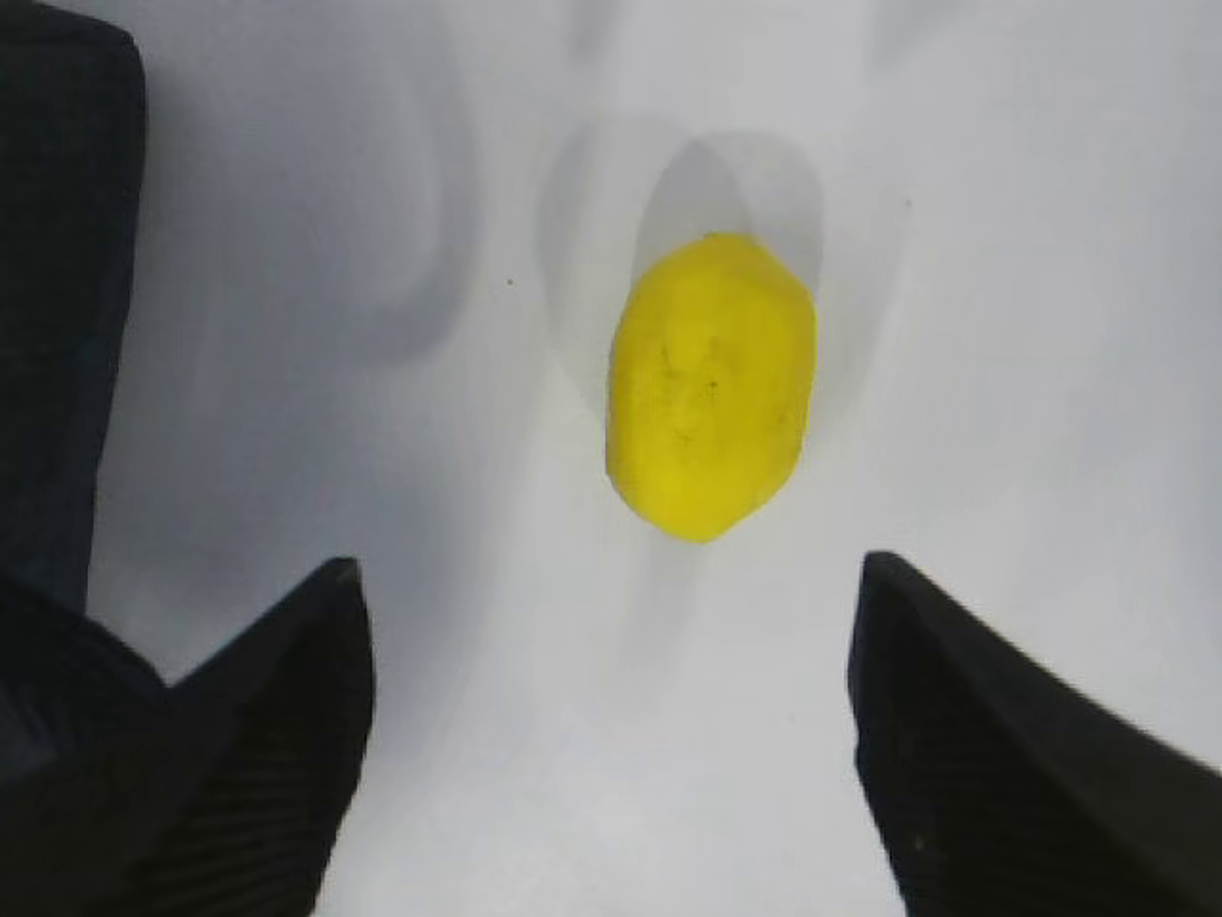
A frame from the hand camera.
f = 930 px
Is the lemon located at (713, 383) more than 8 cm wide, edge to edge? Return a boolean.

False

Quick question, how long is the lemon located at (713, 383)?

About 6.8 cm.

